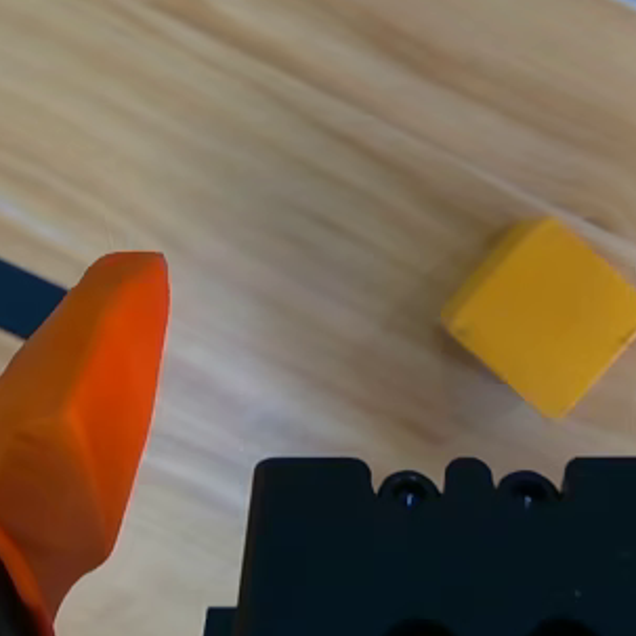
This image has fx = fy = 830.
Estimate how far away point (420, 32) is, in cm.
25.0
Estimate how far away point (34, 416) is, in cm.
9.8
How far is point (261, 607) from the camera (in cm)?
6.9
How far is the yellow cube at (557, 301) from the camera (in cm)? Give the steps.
Actual size ≈ 4.0 cm
Edges: (494, 373), (597, 256)
Apparent size = sqrt((597 - 494)^2 + (373 - 256)^2) = 156 px
Distance = focal length * actual size / apparent size = 830 * 4.0 / 156 = 21.3 cm
